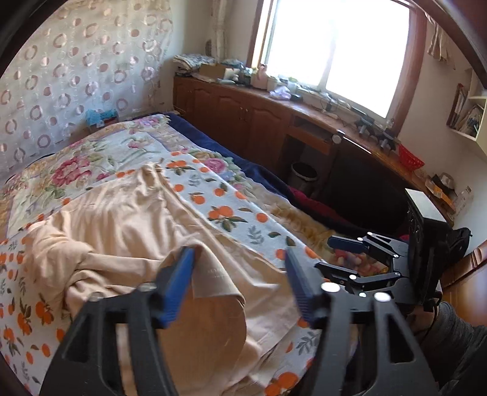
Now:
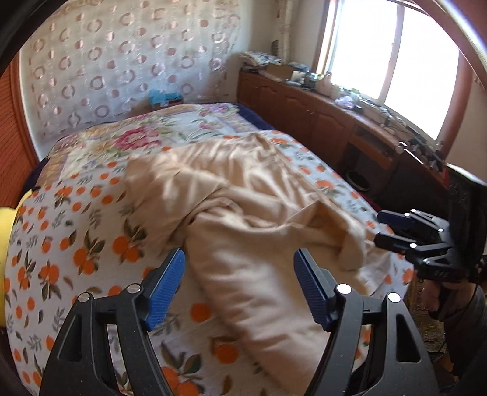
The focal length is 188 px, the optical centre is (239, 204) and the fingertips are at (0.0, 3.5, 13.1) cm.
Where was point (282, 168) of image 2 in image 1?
[163, 207]
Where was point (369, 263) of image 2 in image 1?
[270, 310]
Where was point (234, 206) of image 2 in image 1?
[94, 277]
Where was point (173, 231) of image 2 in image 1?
[61, 301]
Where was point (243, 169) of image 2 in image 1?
[115, 222]
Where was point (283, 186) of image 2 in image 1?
[158, 234]
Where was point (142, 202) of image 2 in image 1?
[34, 279]
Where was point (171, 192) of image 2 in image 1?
[48, 270]
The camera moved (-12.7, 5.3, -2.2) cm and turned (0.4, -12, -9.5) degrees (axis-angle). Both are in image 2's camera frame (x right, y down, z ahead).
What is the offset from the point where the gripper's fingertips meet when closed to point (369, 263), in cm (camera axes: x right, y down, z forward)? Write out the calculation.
In image 1: (270, 310)
Lens distortion: too large to triangulate
Depth by eye ≈ 20.5 cm
Right of the camera ≈ 18.1 cm
Down from the camera ≈ 8.0 cm
From the fingertips = (right, down, depth) − fingertips = (18.1, 8.0, 20.5) − (0.0, 3.5, 13.1) = (18.1, 4.5, 7.4) cm
Between the fingers? no
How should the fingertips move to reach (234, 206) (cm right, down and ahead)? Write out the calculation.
In image 1: (94, 277)
Lens distortion: too large to triangulate
Depth by eye ≈ 19.9 cm
Right of the camera = (x − centre x) × depth / focal length = (234 − 239) × 19.9 / 188 = -0.5 cm
Down from the camera = (y − centre y) × depth / focal length = (206 − 204) × 19.9 / 188 = 0.2 cm
From the fingertips = (right, down, depth) − fingertips = (-0.5, 0.2, 19.9) − (0.0, 3.5, 13.1) = (-0.5, -3.3, 6.8) cm
Between the fingers? no
